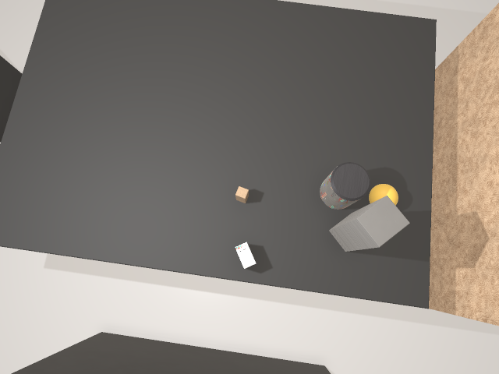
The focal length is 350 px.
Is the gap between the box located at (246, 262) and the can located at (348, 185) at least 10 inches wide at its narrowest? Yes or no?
No.
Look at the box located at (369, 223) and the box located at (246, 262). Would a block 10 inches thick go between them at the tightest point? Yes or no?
No.
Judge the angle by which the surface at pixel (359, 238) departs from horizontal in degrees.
90
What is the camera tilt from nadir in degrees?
13
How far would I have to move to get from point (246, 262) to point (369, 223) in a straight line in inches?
10
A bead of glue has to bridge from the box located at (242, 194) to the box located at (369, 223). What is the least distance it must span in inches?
7
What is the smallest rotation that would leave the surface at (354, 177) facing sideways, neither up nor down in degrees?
90
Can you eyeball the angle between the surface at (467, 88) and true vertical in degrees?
0
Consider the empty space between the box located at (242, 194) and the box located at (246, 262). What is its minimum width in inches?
3
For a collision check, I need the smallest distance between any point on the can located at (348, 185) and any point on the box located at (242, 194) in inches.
6
